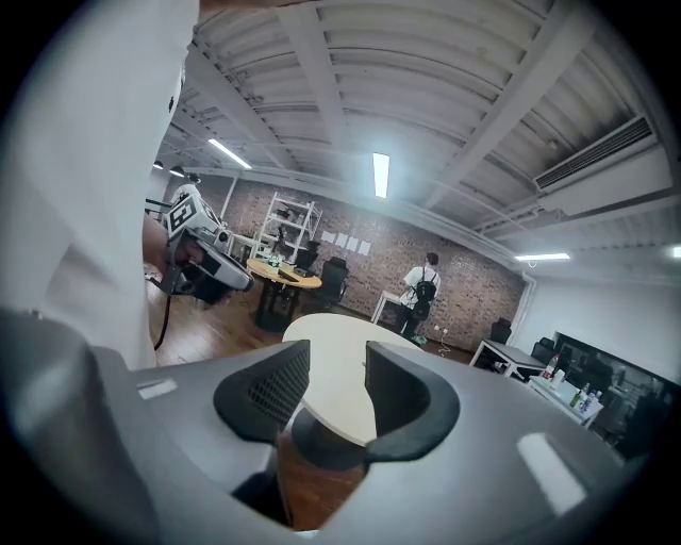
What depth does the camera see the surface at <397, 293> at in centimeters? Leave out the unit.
282
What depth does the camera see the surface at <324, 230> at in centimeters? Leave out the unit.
303
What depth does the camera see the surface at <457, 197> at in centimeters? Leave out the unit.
188
